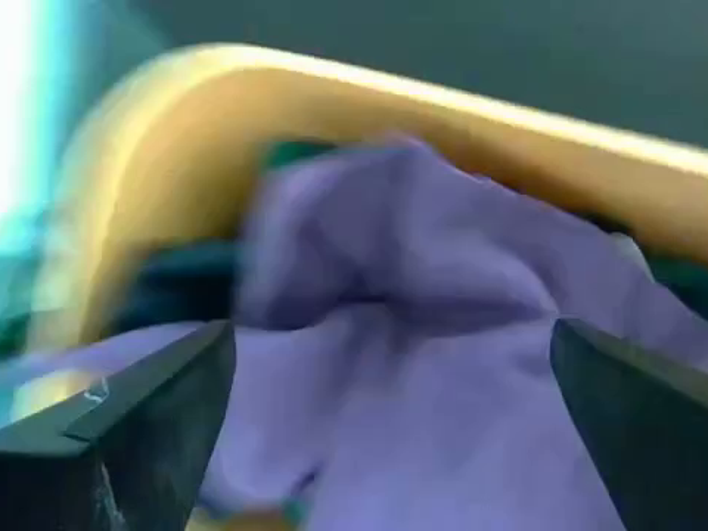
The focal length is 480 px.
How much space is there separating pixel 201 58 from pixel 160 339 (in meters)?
0.077

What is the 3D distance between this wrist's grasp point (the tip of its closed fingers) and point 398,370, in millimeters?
44

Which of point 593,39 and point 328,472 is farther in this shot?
point 593,39

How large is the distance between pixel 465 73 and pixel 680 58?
92mm

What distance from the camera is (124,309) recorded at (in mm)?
150

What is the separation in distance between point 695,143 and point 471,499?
0.179 metres

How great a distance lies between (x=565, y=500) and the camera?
0.446 ft

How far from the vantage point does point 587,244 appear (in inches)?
5.50

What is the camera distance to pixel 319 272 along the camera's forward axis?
14.5 cm

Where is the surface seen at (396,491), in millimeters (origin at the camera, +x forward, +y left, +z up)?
(140, -12, -66)

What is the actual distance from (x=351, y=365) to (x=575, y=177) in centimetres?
8.5

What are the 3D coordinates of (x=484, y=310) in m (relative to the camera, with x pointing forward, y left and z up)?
(0.143, -0.039, -0.013)

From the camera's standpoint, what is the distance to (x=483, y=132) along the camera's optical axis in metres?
0.120

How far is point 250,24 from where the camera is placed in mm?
243

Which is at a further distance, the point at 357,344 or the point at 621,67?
the point at 621,67

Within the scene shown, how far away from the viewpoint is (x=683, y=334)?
0.145 metres

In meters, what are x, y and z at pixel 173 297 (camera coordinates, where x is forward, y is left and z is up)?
(0.152, 0.057, -0.010)

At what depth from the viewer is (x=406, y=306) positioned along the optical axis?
14.9cm

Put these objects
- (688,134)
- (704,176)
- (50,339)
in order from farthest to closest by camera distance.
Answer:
(688,134) → (50,339) → (704,176)

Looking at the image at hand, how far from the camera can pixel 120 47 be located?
0.814ft

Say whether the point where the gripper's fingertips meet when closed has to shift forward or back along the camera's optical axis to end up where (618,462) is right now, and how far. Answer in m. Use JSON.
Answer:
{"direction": "back", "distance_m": 0.024}

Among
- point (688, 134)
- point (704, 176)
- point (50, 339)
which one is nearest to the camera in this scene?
point (704, 176)

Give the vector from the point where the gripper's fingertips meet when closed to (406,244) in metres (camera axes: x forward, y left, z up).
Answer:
(0.028, -0.003, 0.024)

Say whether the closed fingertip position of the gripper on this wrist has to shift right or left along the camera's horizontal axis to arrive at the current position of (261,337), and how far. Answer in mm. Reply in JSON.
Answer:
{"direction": "left", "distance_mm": 39}

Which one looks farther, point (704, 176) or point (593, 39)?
point (593, 39)

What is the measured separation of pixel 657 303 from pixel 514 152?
0.068 m

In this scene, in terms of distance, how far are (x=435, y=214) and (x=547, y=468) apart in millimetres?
81
